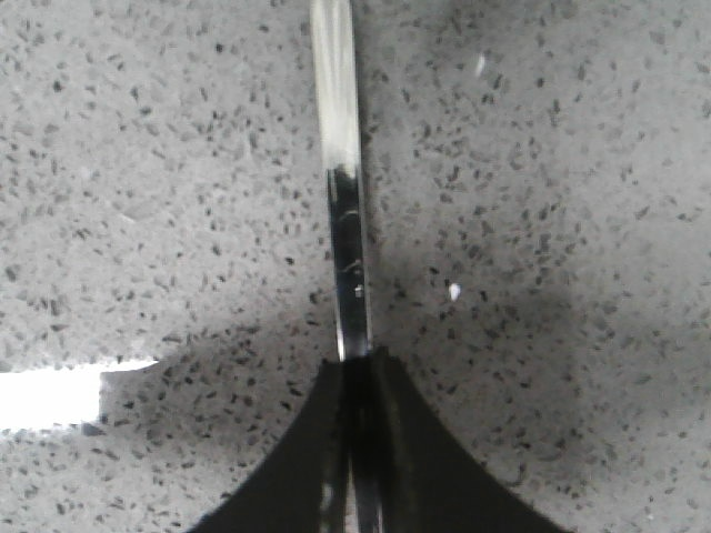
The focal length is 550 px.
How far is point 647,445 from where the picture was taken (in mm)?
134

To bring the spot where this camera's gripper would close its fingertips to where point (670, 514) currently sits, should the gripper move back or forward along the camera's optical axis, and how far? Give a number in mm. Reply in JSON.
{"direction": "forward", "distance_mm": 19}

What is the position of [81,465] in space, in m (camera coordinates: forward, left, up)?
(0.123, 0.060, -0.047)

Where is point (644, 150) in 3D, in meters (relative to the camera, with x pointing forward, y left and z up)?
(0.129, -0.068, 0.024)

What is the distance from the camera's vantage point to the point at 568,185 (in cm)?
12.8

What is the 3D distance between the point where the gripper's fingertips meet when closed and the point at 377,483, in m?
0.020

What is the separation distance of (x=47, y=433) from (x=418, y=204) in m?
0.097

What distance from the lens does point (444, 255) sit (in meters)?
0.126

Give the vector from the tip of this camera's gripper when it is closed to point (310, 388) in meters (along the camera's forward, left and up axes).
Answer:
(0.010, 0.013, 0.001)

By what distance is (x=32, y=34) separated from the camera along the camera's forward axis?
4.56 inches

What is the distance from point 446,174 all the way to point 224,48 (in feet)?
0.184

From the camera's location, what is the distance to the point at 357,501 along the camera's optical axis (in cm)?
12.3

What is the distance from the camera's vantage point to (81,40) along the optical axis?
117mm

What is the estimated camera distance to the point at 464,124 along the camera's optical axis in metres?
0.125

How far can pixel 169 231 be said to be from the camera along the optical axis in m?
0.121

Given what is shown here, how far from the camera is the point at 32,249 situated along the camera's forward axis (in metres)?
0.119

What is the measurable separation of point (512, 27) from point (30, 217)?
11.4 cm

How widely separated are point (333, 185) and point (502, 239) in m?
0.041

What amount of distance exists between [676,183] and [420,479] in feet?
0.328

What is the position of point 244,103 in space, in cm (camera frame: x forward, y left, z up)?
(12.0, 2.3, 3.3)

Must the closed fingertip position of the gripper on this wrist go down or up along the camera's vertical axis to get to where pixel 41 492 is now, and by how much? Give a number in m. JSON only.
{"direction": "down", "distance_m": 0.021}
